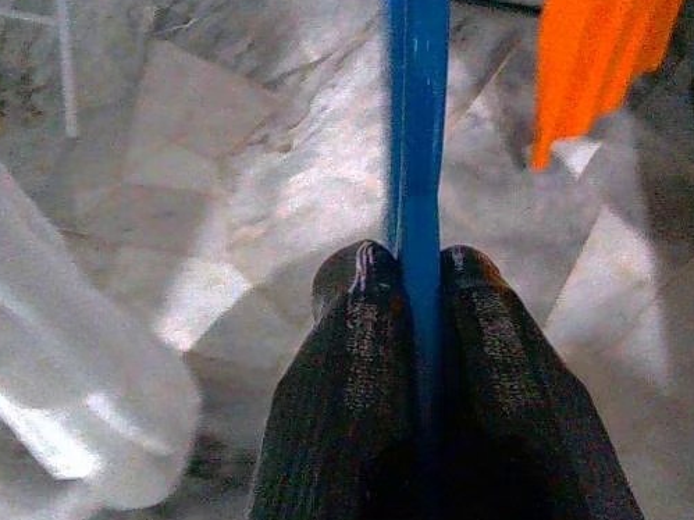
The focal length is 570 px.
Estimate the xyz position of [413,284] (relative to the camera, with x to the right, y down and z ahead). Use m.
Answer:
(0.009, 0.003, 0.078)

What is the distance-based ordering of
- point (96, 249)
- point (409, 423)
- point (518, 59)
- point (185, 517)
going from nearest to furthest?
point (409, 423)
point (185, 517)
point (96, 249)
point (518, 59)

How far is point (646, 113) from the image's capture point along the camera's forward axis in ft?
3.35

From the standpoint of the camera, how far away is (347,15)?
1158 millimetres

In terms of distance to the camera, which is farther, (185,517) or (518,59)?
(518,59)

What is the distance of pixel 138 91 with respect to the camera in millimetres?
1019

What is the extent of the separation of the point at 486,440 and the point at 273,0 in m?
1.26

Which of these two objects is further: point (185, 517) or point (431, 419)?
point (185, 517)

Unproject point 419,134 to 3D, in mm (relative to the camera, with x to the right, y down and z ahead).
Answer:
(10, -17, 77)

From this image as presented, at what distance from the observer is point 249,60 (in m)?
1.07

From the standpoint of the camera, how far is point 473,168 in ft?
3.08

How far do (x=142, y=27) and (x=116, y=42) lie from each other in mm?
65

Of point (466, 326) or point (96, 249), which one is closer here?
point (466, 326)

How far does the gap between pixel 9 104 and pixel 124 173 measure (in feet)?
0.87

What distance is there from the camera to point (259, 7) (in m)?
1.17

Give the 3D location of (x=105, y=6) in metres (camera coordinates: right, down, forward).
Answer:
(-0.488, -0.513, 1.149)

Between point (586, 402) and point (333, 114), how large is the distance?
3.203ft

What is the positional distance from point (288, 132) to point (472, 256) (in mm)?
924

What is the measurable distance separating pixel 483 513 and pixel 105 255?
0.87 meters

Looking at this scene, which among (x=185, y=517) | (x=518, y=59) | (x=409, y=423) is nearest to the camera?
(x=409, y=423)

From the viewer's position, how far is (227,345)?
30.52 inches

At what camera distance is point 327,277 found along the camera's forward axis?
0.09 m

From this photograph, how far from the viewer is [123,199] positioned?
2.935 feet
